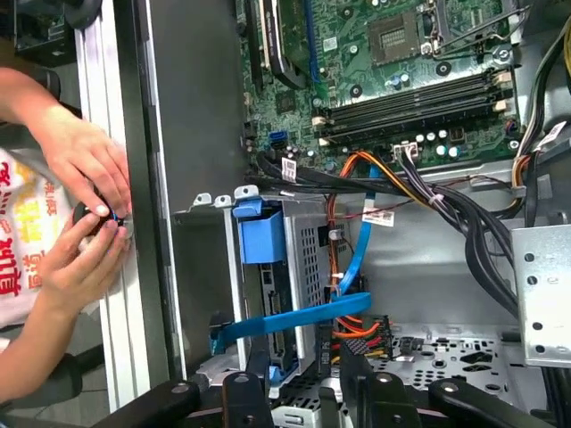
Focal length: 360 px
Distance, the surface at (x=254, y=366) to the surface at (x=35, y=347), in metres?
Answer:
0.57m
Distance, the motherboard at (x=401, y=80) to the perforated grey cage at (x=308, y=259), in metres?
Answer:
0.18m
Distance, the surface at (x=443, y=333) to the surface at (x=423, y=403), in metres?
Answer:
0.22m
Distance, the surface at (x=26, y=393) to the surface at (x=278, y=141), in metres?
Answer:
0.60m
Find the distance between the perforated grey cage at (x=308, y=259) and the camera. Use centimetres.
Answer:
24cm
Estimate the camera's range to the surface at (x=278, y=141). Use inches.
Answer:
14in
